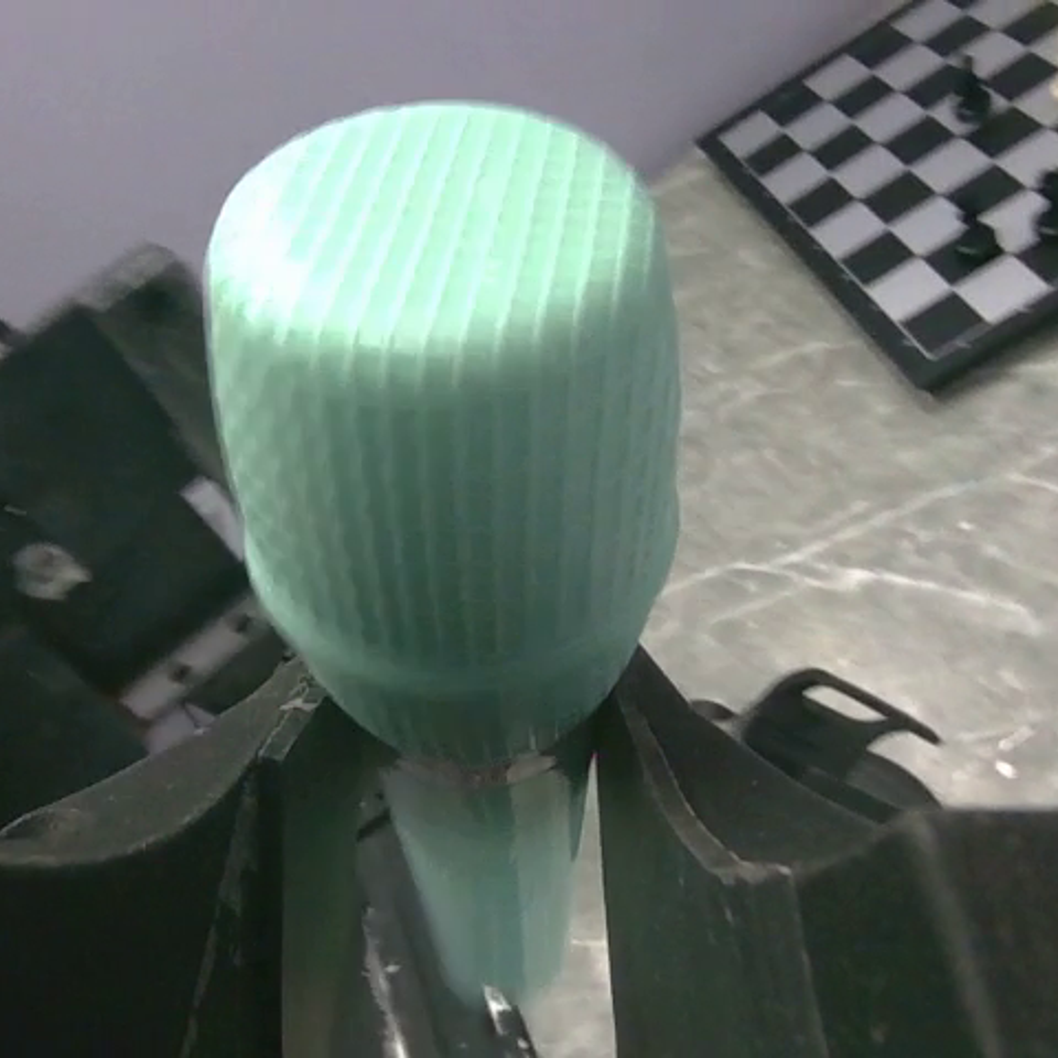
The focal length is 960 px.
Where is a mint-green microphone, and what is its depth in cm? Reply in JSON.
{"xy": [441, 281], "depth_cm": 7.5}
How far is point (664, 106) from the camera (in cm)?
76.9
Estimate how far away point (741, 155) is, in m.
0.694
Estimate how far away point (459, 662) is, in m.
0.093
